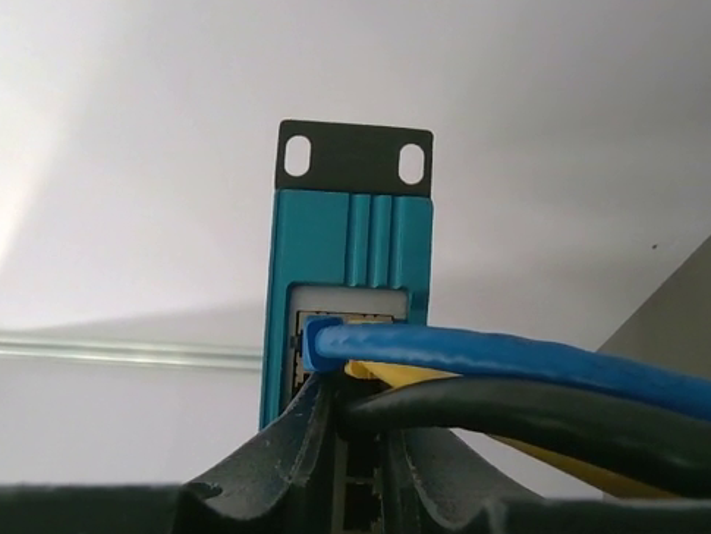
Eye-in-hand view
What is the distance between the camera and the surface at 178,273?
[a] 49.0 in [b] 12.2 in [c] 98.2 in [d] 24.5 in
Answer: d
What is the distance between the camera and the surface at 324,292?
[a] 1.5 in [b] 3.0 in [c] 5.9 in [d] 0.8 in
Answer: c
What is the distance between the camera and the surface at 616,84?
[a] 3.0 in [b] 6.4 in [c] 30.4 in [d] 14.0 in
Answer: d
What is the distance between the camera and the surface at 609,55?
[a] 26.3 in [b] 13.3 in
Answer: b
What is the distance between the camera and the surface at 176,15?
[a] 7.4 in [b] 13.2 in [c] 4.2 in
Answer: b
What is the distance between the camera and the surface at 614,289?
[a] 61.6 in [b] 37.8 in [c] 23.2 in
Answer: c
